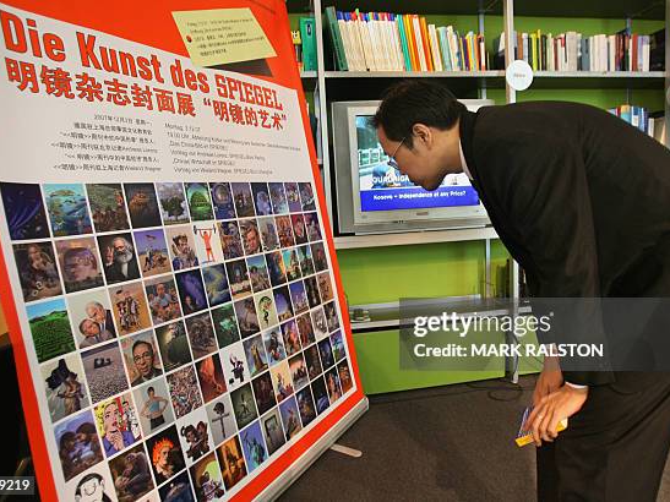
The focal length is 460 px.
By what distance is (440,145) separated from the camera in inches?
43.6

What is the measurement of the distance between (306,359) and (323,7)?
6.25 feet

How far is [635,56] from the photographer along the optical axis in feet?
8.99

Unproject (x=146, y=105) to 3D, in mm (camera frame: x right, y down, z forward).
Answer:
(-478, -368, 1173)

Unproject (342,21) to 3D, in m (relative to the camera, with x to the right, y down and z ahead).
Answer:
(0.04, -1.16, 2.35)

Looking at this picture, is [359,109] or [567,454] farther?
[359,109]

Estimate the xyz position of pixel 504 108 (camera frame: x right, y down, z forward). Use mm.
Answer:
(370, -312, 1019)

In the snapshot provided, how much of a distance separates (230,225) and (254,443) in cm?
67

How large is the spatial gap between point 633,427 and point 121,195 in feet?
4.09

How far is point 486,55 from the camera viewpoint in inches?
107

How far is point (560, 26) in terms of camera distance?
2953 millimetres

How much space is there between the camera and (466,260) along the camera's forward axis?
9.91 ft

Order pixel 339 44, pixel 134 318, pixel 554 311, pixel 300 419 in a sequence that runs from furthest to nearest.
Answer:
pixel 339 44
pixel 300 419
pixel 134 318
pixel 554 311

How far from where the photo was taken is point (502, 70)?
8.44ft

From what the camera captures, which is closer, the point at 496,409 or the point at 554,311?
the point at 554,311

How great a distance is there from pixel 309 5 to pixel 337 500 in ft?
7.91

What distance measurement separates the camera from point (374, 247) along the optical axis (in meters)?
2.89

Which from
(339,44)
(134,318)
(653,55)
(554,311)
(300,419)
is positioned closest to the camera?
(554,311)

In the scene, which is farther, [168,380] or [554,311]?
[168,380]

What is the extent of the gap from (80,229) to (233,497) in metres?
0.85

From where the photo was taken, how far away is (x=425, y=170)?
1.17 m

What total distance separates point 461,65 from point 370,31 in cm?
54

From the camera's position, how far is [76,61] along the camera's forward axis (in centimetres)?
104
